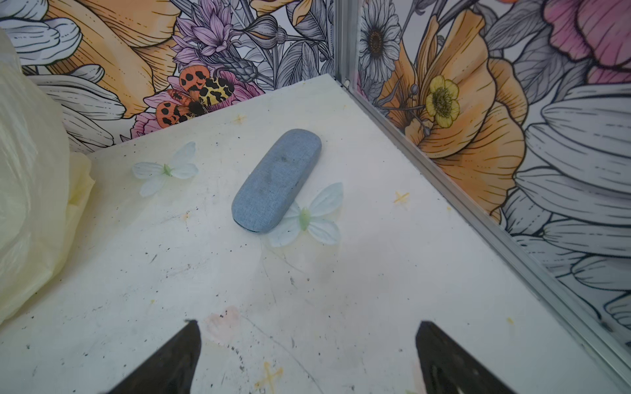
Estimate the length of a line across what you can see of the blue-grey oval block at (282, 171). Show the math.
True span ≈ 15.4 cm
Edge pixels: (244, 228), (309, 131)
Span in the image = sqrt((309 - 244)^2 + (228 - 131)^2) = 117 px
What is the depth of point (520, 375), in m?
0.177
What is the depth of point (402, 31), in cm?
32.9
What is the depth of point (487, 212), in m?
0.305
